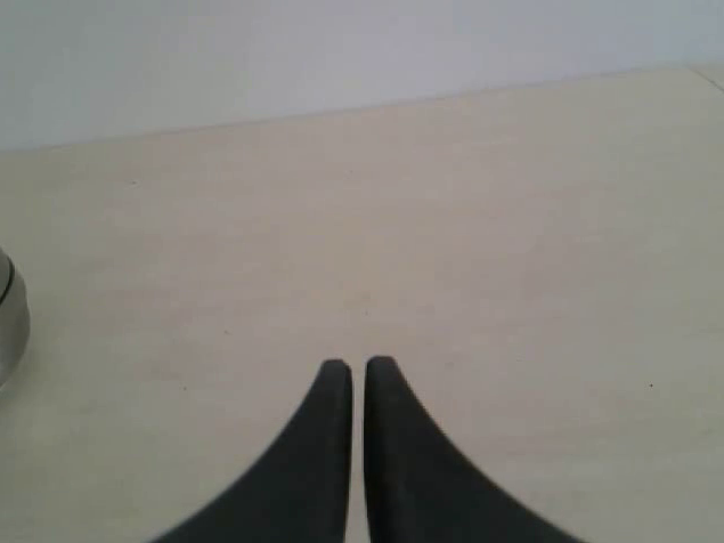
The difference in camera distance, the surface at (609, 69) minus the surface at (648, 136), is 0.117 m.
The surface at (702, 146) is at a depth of 0.502 m.
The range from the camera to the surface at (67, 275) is 0.461 m.
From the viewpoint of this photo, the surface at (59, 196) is 0.569 m away.
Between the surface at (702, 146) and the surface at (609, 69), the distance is 0.188 m.
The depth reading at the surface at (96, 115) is 0.653 m.
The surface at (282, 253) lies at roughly 0.450 m from the camera.
